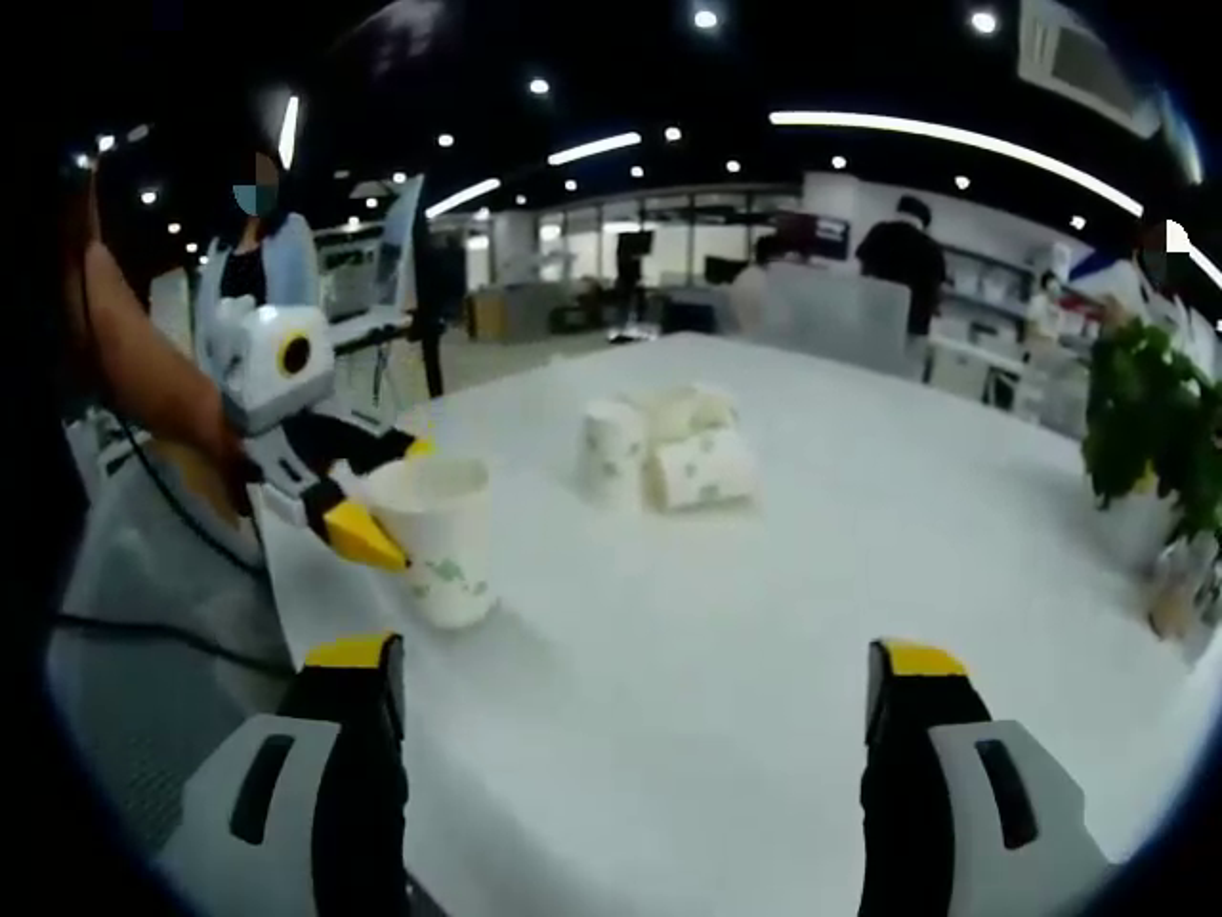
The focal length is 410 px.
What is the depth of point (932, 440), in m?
0.52
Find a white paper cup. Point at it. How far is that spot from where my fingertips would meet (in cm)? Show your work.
Where the fingertips would meet: at (664, 629), depth ≈ 12.8 cm
White paper cup: at (613, 425), depth ≈ 33.3 cm
Forward = object depth − fingertip depth = 33.3 − 12.8 = 20.5 cm
Right of the fingertips ≈ -2.5 cm
Down from the fingertips ≈ -8.8 cm
Distance = √(forward² + right² + down²) = √(20.5² + (-2.5)² + (-8.8)²) = 22.4 cm
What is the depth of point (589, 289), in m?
5.32
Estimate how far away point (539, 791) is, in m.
0.14
